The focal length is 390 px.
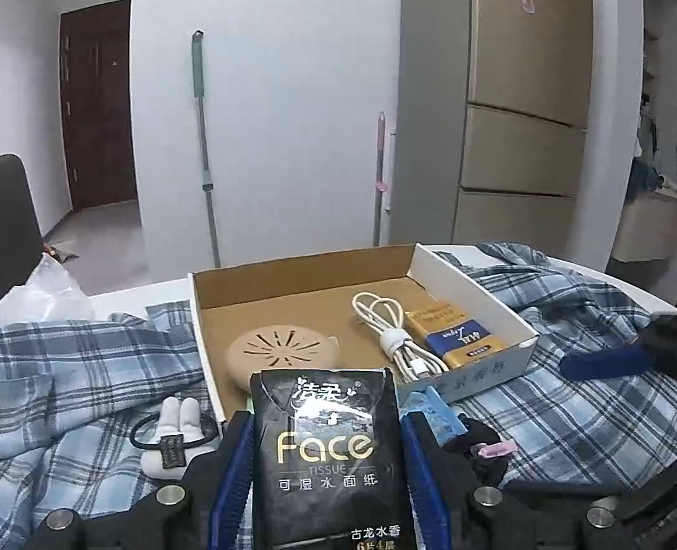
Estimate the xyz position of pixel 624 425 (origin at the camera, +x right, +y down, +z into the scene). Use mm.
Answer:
(223, 108, 224)

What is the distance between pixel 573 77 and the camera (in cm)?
98.0

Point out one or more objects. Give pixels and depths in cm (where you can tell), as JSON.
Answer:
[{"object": "plaid cloth", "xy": [13, 463], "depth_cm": 15.6}, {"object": "hair tie", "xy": [171, 437]}, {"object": "cardboard box", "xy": [483, 366], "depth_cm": 25.0}]

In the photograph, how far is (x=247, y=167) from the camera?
130.8 centimetres

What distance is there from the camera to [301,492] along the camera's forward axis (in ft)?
0.32

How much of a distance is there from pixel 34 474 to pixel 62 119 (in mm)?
4126

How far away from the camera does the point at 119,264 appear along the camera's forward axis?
225.8 centimetres

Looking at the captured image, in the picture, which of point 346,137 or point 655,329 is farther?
point 346,137

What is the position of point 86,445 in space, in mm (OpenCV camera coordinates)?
(-160, 103, 191)

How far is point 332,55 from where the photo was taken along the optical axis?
1232 millimetres

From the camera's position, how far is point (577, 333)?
1.139 feet

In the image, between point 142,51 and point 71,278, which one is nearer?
point 71,278

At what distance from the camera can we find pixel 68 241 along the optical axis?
2.64m

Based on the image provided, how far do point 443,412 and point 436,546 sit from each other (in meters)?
0.14

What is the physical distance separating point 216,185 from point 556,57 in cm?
121.2

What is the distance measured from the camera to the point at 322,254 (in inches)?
14.82

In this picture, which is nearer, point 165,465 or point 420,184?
point 165,465

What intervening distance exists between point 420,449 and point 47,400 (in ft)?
0.77
